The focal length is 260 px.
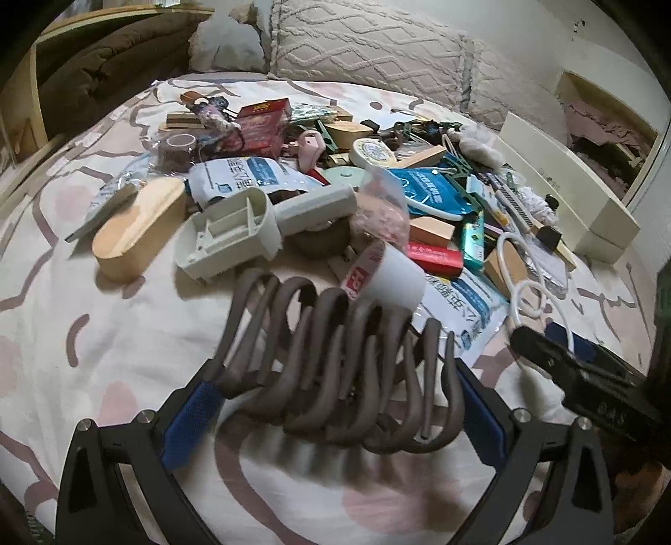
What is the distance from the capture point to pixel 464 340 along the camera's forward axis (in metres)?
0.135

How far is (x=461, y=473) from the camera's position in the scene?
0.309ft

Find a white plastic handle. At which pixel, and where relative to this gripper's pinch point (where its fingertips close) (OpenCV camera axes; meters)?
(251, 227), offset (-0.043, -0.067, 0.000)

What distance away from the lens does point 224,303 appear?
12.9 cm

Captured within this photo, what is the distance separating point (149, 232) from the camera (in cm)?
12.6

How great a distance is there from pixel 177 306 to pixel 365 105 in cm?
47.7

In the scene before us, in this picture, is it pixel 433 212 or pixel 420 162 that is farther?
pixel 420 162

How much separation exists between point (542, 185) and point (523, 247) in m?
0.255

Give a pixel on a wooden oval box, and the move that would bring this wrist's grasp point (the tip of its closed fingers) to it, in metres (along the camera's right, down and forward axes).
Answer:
(138, 227), offset (-0.119, -0.072, -0.009)

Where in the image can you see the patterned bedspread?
(104, 356)

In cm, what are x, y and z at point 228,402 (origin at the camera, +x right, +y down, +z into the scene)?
(-4.7, 5.2, 10.2)

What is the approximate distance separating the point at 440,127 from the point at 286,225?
1.188 feet

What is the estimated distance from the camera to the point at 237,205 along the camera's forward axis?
0.145m

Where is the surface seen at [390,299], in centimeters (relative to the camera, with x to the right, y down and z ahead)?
(2.6, 0.5, 11.3)

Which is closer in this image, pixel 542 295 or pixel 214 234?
pixel 214 234

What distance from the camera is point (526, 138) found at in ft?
1.075

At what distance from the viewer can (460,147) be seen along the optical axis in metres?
0.300

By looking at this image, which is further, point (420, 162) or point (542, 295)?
point (420, 162)

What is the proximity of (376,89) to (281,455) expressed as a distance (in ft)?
1.947

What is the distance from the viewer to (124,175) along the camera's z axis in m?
0.144
